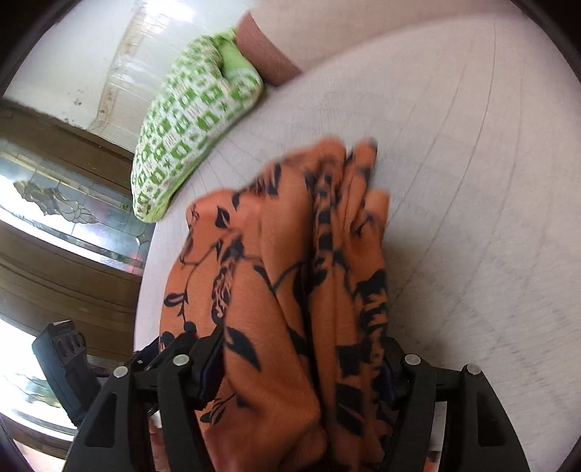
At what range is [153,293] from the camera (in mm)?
440

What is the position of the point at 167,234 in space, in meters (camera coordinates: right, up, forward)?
(-0.320, 0.054, 0.501)

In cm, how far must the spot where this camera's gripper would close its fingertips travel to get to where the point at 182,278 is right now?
12.2

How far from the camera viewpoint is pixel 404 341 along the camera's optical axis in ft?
0.37

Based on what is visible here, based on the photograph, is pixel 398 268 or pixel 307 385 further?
pixel 398 268

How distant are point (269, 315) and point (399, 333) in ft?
0.28

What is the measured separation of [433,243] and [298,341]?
103mm

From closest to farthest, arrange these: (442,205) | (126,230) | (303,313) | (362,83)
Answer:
(303,313), (442,205), (362,83), (126,230)

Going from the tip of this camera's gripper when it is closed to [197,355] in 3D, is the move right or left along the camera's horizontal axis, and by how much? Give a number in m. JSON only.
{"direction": "left", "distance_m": 0.041}

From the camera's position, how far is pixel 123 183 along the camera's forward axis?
0.85 meters

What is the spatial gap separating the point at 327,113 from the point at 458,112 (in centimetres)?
16.0

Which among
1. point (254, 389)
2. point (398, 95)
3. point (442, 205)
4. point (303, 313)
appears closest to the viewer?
point (254, 389)

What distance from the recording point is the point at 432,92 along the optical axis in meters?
0.14

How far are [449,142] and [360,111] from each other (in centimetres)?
11.2

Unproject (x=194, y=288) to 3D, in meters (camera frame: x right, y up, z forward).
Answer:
(-0.084, -0.028, 0.173)

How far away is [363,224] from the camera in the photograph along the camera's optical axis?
0.12 metres

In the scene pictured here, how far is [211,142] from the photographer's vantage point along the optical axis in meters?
0.43

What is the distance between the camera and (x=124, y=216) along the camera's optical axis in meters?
0.85

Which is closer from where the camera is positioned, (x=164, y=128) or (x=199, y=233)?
(x=199, y=233)

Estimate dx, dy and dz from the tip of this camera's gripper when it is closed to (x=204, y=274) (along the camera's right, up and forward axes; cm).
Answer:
(-7.5, 2.1, 4.4)

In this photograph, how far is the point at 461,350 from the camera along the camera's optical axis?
89 millimetres

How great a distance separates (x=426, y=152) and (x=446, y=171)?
26mm

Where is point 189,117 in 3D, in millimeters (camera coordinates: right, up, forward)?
(-221, 291, 366)

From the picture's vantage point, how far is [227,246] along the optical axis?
0.17 metres

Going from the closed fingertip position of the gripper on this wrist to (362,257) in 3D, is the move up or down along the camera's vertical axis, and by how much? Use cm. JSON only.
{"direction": "up", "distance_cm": 3.6}

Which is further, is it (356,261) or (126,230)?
(126,230)

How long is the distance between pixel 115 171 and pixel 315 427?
1.29m
